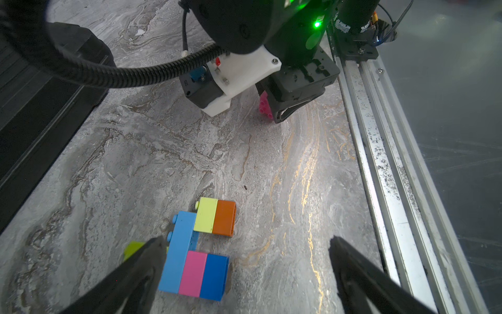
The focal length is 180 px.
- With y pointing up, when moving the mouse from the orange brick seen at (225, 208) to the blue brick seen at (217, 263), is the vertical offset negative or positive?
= negative
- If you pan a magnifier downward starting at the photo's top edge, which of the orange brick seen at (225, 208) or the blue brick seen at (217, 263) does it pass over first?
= the orange brick
